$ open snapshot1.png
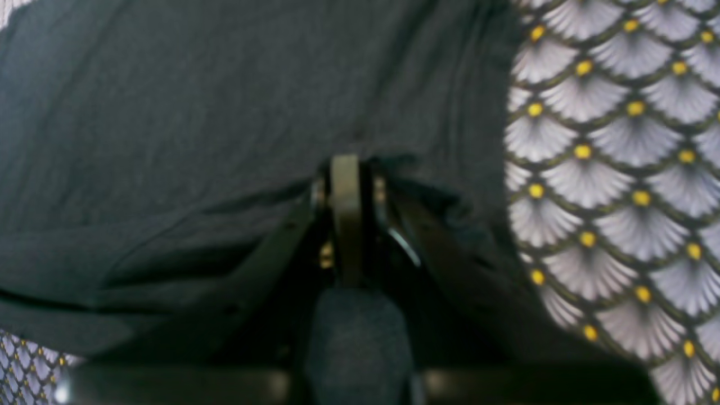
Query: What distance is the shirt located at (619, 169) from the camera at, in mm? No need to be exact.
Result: 142 millimeters.
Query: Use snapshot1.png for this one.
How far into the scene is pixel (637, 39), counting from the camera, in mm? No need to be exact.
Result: 146 millimeters.
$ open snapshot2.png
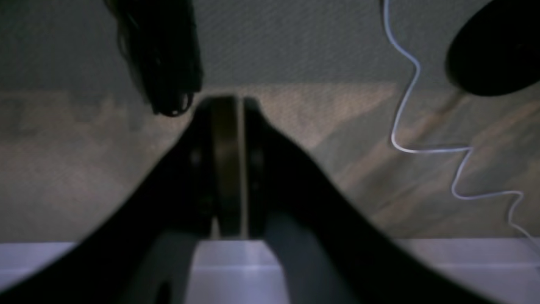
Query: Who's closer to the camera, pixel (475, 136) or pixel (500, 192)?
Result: Pixel (475, 136).
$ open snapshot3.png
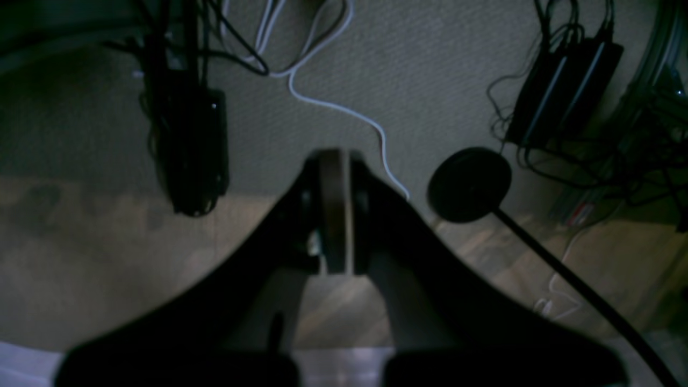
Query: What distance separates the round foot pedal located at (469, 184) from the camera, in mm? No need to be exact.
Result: 724 millimeters.
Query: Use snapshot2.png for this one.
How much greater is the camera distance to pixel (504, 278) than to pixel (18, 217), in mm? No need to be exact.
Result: 216 millimeters.
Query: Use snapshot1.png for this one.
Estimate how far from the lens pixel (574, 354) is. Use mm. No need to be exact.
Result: 49 millimeters.
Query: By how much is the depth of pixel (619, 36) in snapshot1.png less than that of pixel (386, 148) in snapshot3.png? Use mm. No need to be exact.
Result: 502 millimeters.
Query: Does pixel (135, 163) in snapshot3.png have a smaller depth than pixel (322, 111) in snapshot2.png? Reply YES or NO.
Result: YES.
